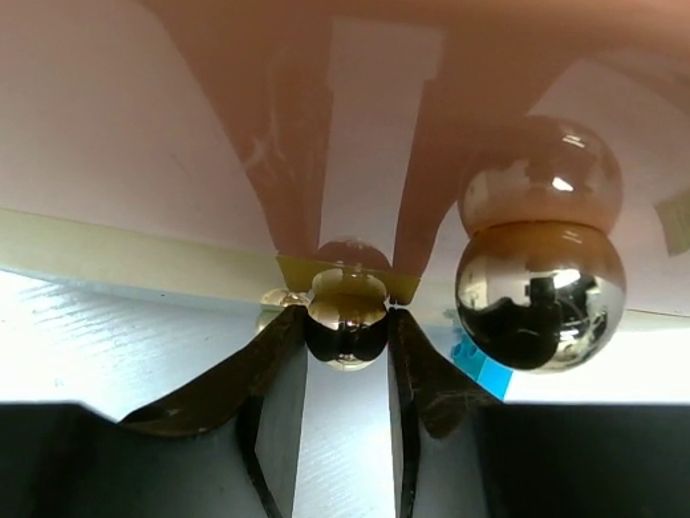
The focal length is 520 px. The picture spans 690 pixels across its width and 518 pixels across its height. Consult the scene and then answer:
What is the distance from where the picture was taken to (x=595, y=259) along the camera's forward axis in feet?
0.26

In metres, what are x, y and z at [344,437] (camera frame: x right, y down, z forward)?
(0.000, 0.093, 0.272)

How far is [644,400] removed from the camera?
1.119 feet

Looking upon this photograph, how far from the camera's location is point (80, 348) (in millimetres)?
239

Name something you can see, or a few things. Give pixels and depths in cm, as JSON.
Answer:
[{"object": "small shiny drawer knob", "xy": [346, 316], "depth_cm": 13.8}, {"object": "larger knob", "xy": [540, 294], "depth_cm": 7.8}]

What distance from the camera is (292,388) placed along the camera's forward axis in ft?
0.38

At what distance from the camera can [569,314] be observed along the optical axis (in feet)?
0.26

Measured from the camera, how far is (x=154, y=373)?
0.812ft

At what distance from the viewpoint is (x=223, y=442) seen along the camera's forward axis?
2.54 inches

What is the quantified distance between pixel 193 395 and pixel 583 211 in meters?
0.07

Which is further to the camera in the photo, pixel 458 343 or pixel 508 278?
pixel 458 343

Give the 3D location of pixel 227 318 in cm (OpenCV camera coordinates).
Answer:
(-5.8, 2.9, 26.2)

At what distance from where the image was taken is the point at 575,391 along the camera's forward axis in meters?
0.32

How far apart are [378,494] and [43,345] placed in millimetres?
179

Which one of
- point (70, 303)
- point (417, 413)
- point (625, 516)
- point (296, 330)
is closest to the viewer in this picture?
point (625, 516)

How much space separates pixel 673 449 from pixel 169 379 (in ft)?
0.81

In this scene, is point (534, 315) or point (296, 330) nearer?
point (534, 315)

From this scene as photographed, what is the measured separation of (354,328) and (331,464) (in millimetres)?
157
